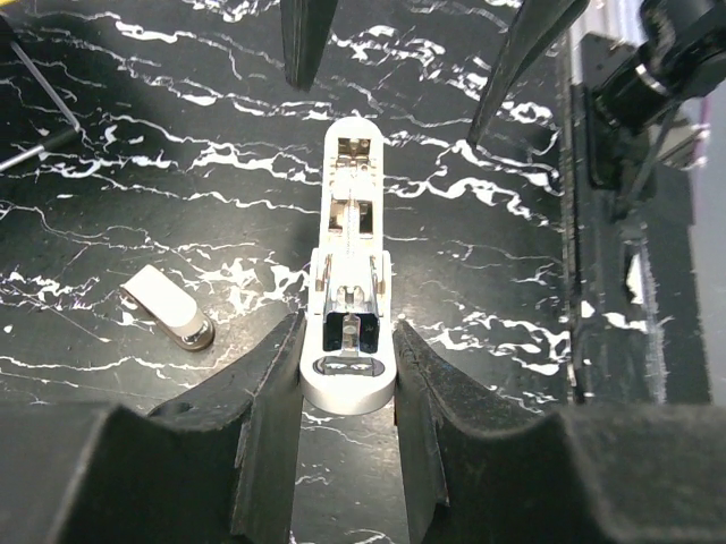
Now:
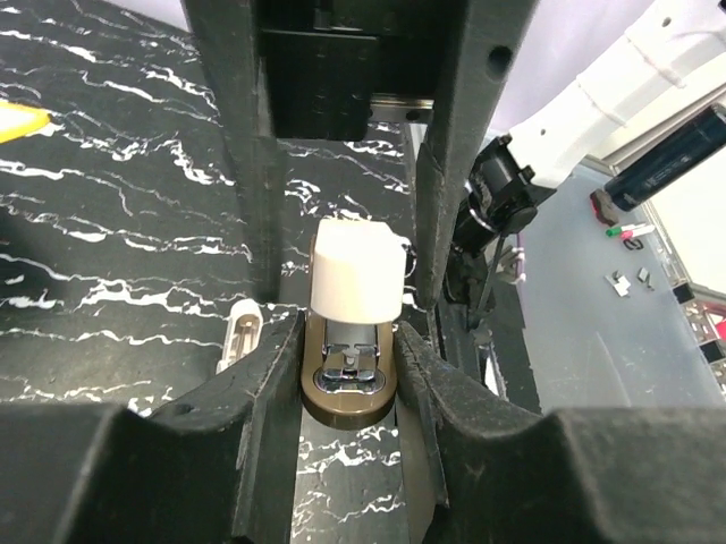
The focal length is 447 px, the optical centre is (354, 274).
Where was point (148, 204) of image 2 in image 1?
[256, 67]
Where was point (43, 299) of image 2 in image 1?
[160, 159]
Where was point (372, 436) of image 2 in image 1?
[479, 324]
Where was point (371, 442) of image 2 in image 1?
[478, 329]
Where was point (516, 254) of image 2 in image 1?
[697, 132]
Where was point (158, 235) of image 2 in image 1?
[266, 99]
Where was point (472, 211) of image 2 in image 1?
[640, 68]
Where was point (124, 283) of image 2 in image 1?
[232, 147]
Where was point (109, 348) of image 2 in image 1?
[217, 209]
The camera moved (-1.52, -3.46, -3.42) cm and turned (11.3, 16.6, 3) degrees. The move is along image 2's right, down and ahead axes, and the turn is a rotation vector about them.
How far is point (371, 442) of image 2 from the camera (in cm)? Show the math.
Match in image 1: (478, 329)
Lens distortion: small
With the camera's turn undone = (478, 329) rotated by (-11.3, -16.6, -3) degrees = (353, 415)
Shift in y = 415 - 442 = -27 px
Pixels from centre = 415 - 274 = 141 px
Depth = (focal length * move down - pixels from centre * move ahead) / shift = (447 * (-3.46) - 141 * (-3.42)) / (-27) = (-1546.62 - (-482.22)) / (-27) = -1064.4 / (-27) = 39.4 cm
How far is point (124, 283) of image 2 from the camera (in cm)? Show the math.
Match in image 1: (232, 147)
Lens distortion: small
With the camera's turn undone = (232, 147) rotated by (-11.3, -16.6, -3) degrees = (79, 239)
Shift in x = 79 - 124 = -45 px
Pixels from centre = 79 - 354 = -275 px
Depth = (focal length * move right - pixels from centre * move ahead) / shift = (447 * (-1.52) - (-275) * (-3.42)) / (-45) = (-679.44 - 940.5) / (-45) = -1619.94 / (-45) = 36.0 cm
